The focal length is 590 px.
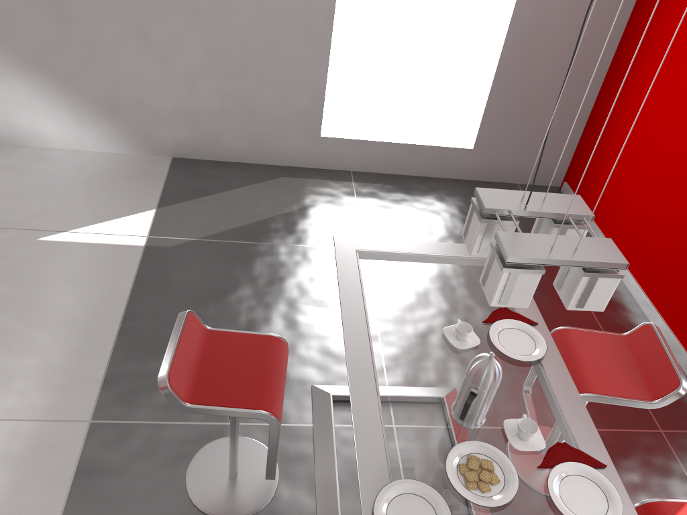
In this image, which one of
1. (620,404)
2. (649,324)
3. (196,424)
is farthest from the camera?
(196,424)

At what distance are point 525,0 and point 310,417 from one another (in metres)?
3.33

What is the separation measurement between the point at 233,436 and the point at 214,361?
420 mm

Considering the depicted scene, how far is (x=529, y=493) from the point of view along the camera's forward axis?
1.71m

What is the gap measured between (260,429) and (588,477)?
1641 millimetres

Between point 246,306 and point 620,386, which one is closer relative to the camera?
point 620,386

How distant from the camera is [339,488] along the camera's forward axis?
274cm

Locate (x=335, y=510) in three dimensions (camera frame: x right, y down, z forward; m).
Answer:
(-0.03, 1.11, 2.61)

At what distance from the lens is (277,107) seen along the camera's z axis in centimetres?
469

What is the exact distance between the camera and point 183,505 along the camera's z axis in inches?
102

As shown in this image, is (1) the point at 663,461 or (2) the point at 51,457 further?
(1) the point at 663,461

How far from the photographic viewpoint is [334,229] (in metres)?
4.37

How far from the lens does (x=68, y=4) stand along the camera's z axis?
13.5ft

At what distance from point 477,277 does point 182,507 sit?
1607 mm

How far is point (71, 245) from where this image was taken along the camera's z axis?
3853 mm

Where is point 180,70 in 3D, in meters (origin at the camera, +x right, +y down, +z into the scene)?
(-1.22, -1.40, 4.45)

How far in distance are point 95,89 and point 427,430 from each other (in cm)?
385

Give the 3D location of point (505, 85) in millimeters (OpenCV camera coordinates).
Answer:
(1284, -1364, 4716)

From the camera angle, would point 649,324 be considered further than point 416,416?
Yes

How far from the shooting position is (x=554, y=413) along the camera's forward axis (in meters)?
1.96

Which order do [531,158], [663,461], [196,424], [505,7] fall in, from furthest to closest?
[531,158] > [505,7] > [663,461] > [196,424]

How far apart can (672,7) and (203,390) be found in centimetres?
391

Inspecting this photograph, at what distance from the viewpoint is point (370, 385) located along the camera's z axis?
1951 mm
